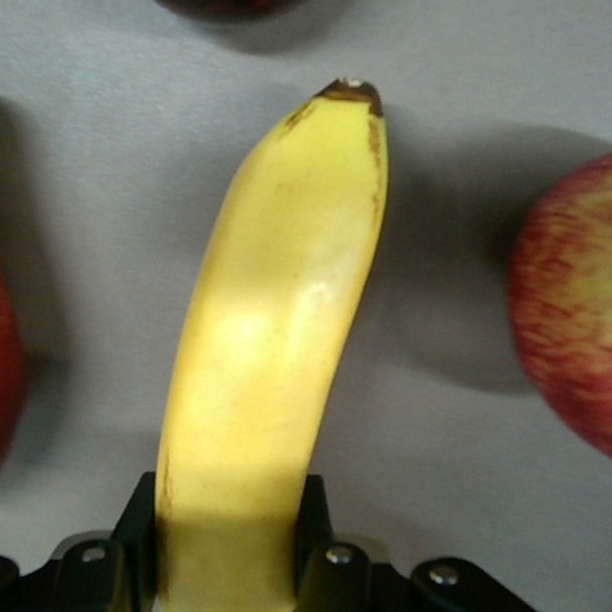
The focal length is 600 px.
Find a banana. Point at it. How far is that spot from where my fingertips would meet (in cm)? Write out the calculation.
Where the fingertips would meet: pixel (230, 528), depth ~ 16.4 cm
Banana: pixel (296, 236), depth ~ 11.9 cm
Ahead = object depth - fingertip depth = 11.9 - 16.4 = -4.5 cm
Right of the fingertips ~ 1.6 cm
Down from the fingertips ~ -7.6 cm
Straight-line distance = sqrt(ahead**2 + right**2 + down**2) = sqrt((-4.5)**2 + 1.6**2 + (-7.6)**2) = 9.0 cm
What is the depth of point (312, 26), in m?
0.152
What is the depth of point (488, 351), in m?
0.168
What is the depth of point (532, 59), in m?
0.150
